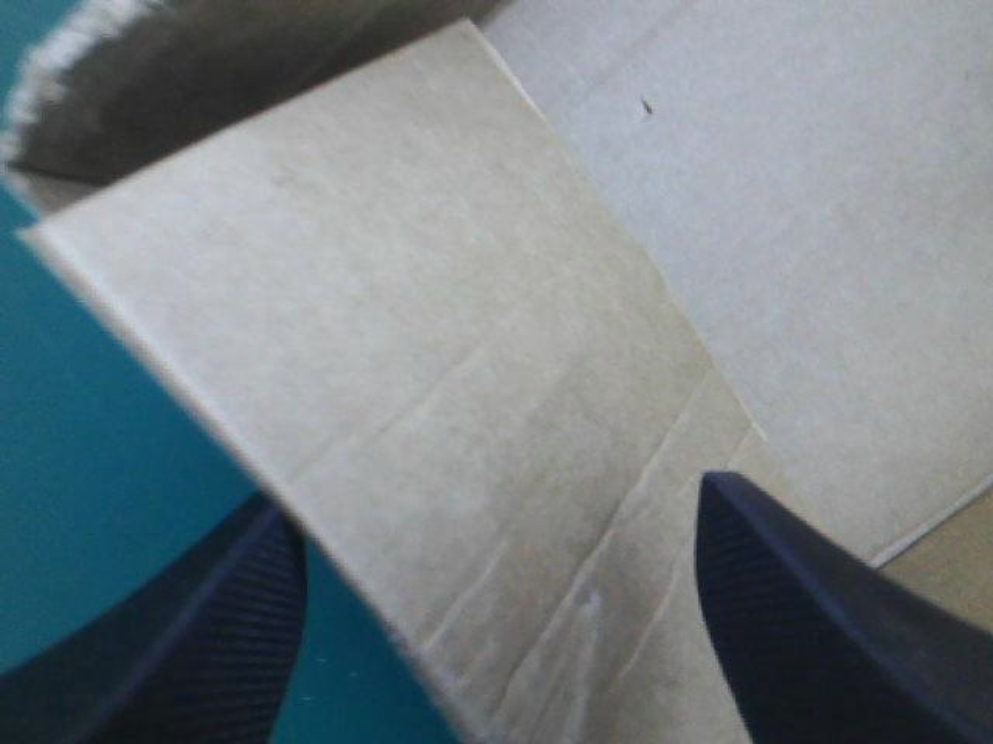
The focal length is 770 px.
Are my fingertips within 0.67 inches of the box at pixel 436,357? -> no
